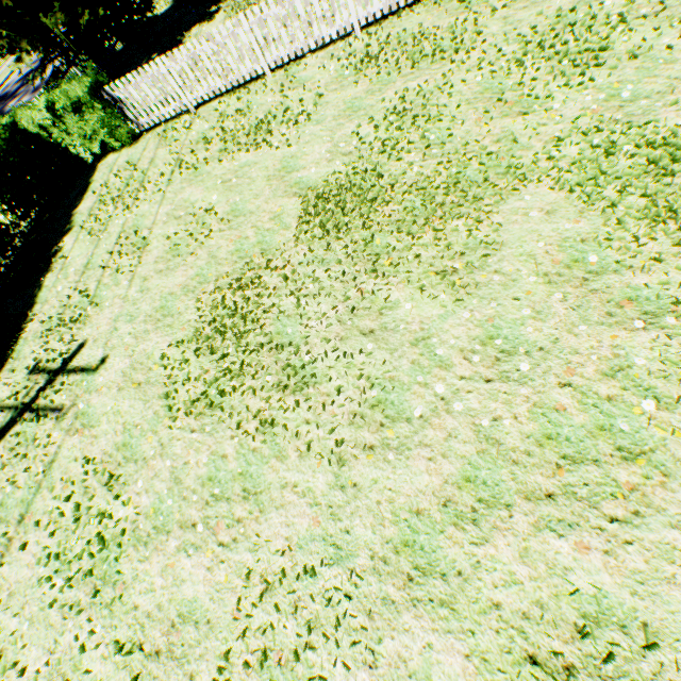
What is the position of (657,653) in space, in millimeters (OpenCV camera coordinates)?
(2359, 2335, 2537)

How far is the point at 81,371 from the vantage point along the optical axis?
635 cm

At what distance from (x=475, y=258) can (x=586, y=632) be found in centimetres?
391

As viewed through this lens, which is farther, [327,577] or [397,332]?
[397,332]

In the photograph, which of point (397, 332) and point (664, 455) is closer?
point (664, 455)

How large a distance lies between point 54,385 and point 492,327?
760cm

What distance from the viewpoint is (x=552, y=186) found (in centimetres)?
467

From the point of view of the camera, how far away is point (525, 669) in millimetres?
2729

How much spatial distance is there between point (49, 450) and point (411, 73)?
387 inches

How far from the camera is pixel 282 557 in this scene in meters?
3.72

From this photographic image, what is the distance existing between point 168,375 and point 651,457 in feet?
20.1

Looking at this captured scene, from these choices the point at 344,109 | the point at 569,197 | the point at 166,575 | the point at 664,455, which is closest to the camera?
the point at 664,455

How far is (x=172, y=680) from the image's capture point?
355 cm

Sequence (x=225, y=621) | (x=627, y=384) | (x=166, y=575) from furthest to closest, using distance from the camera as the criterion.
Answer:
1. (x=166, y=575)
2. (x=225, y=621)
3. (x=627, y=384)

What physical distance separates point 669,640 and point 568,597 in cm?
64

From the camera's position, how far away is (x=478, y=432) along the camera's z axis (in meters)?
3.62

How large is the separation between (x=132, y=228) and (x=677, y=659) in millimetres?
10603

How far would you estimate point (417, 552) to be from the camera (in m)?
3.32

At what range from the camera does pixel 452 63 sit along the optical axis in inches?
264

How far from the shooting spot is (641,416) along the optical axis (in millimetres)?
3207

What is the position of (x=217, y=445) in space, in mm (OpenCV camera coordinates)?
(-1674, 1427, 4637)

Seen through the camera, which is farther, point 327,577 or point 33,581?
point 33,581

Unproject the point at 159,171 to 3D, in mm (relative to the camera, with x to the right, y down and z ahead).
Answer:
(-4804, -4466, 9016)
